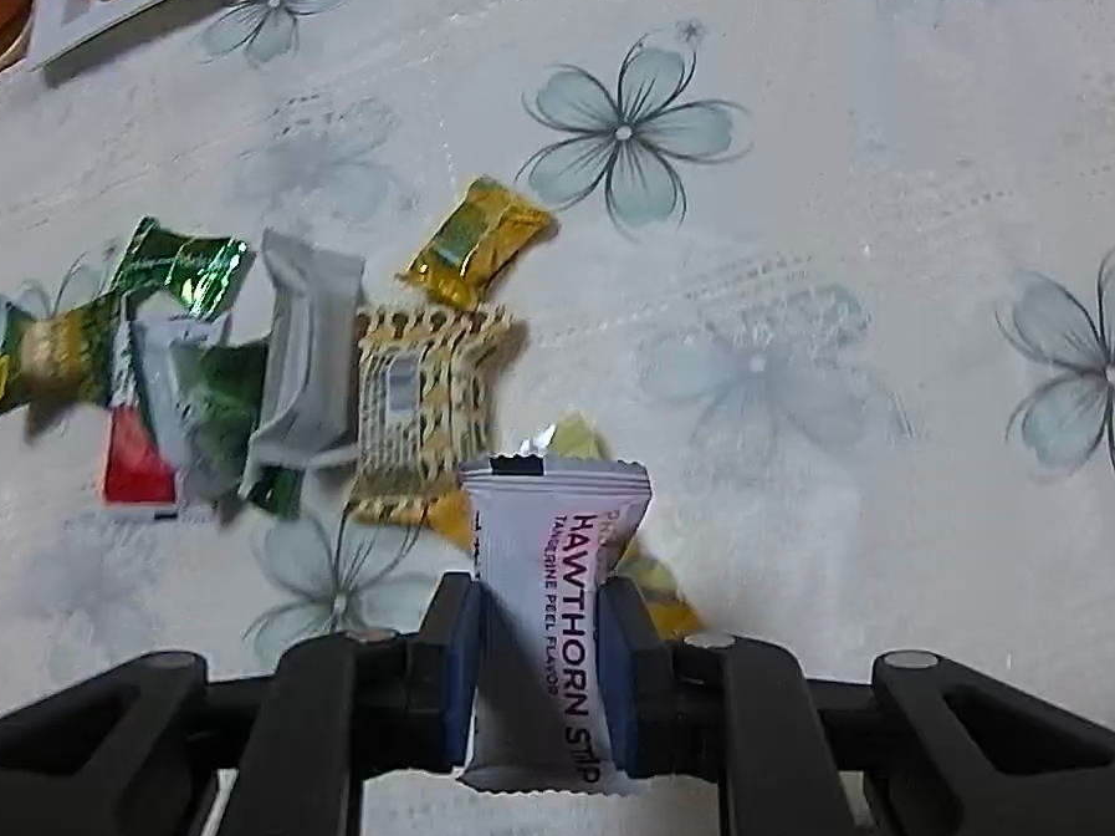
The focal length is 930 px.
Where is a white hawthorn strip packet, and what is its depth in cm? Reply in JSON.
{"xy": [556, 523], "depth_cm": 14.6}
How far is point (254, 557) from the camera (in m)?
0.30
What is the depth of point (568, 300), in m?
0.30
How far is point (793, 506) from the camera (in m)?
0.26
